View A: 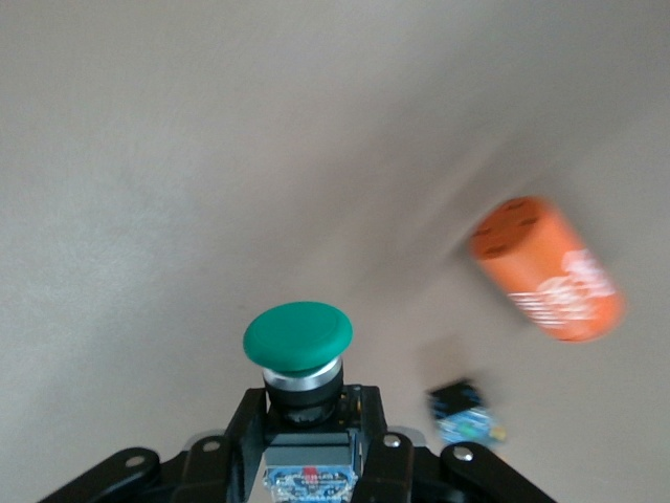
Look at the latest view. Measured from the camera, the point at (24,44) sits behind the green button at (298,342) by 51 mm.
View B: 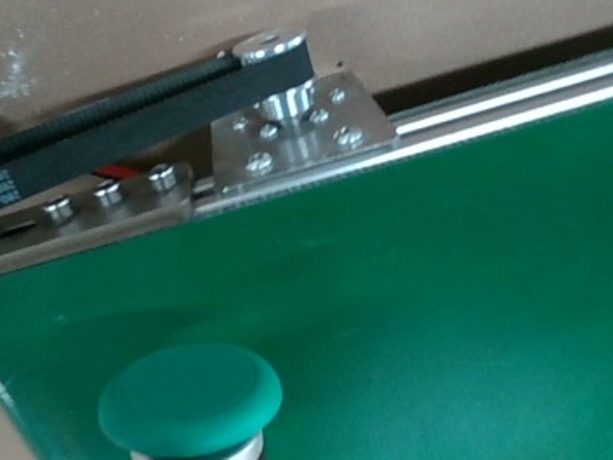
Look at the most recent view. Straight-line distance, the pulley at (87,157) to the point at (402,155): 81 mm.
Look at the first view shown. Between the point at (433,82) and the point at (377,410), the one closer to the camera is the point at (377,410).
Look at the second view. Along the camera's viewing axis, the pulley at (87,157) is 173 mm out.
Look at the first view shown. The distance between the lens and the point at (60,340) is 244 mm.
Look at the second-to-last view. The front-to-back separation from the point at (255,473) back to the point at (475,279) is 110 mm.
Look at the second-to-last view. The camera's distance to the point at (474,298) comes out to 257 mm.
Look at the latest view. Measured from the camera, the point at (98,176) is 197 mm away.
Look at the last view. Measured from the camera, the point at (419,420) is 216 mm away.
